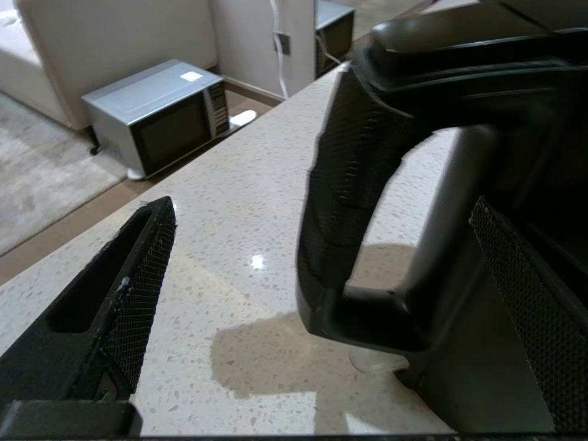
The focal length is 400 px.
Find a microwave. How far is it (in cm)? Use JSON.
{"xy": [158, 112], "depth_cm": 145.1}
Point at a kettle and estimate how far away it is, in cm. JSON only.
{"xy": [528, 317], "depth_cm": 9.1}
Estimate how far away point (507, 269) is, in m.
0.10
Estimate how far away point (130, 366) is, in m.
0.08
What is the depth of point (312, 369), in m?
0.22
